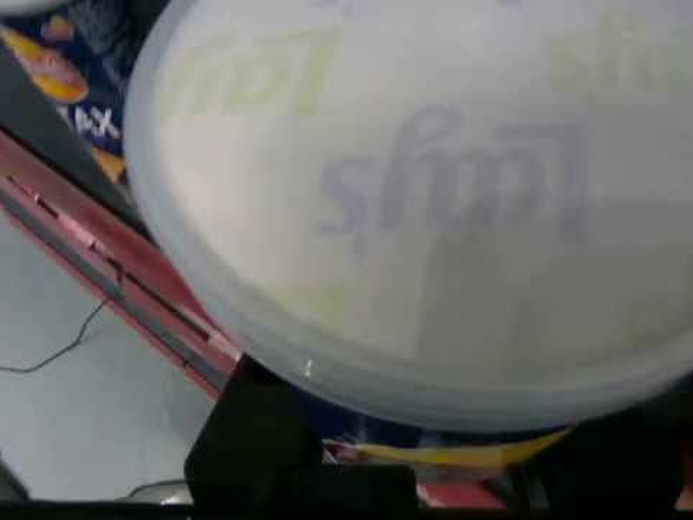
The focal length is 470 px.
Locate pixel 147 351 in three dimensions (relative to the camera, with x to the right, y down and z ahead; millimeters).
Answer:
(-525, 245, 1296)

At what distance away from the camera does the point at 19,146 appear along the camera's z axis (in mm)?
479

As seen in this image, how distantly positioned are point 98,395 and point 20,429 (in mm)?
212

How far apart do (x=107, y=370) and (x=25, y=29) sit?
1238mm

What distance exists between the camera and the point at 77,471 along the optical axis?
1.195 m

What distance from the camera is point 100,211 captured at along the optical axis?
422mm

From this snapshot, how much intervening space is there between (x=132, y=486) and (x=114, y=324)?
427 millimetres

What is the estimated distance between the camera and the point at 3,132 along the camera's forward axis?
49.1cm

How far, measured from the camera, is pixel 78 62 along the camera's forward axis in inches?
9.76

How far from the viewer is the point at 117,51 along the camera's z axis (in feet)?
0.839

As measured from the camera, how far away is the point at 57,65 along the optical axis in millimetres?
247

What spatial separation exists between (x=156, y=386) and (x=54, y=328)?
0.375 meters

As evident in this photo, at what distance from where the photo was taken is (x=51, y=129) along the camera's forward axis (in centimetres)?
49.1

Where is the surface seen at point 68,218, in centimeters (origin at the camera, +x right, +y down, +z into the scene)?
(-25.1, -3.7, 44.4)

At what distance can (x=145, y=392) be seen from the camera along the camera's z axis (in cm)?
125.0

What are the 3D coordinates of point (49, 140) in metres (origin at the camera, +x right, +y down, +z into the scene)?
(-0.289, -0.117, 0.481)
